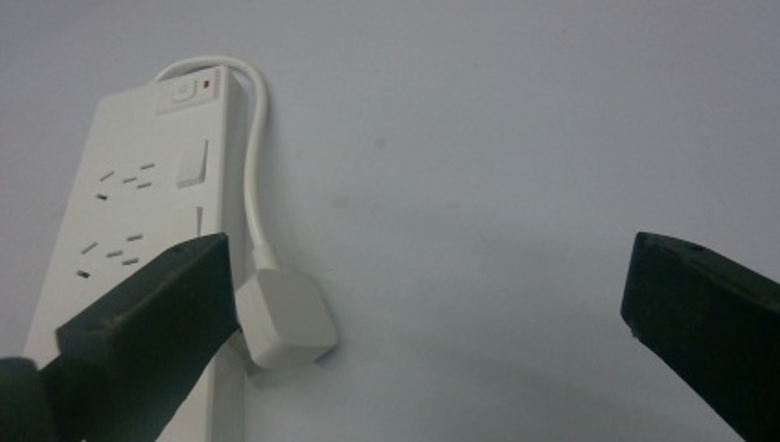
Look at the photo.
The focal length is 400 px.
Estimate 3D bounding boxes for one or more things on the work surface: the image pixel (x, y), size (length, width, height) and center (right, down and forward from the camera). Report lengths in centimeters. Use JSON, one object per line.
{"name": "white power plug", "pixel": [284, 317], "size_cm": [20.1, 5.2, 3.7], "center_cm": [-7.1, -2.3, 20.4]}

